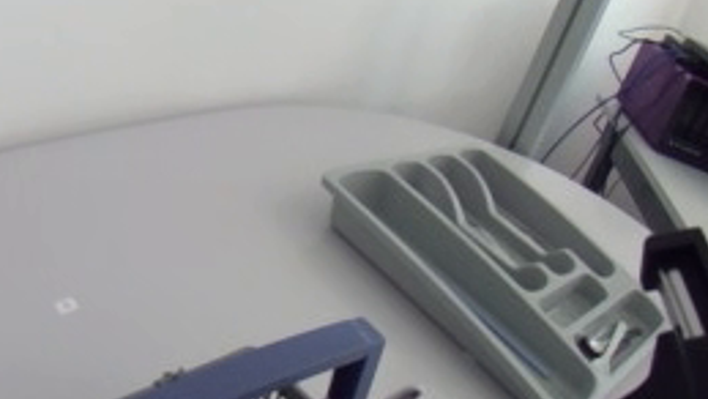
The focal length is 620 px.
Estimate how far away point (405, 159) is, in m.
0.731
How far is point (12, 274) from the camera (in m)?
0.493
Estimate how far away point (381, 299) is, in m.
0.616
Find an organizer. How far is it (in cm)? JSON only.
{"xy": [539, 304], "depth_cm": 62.3}
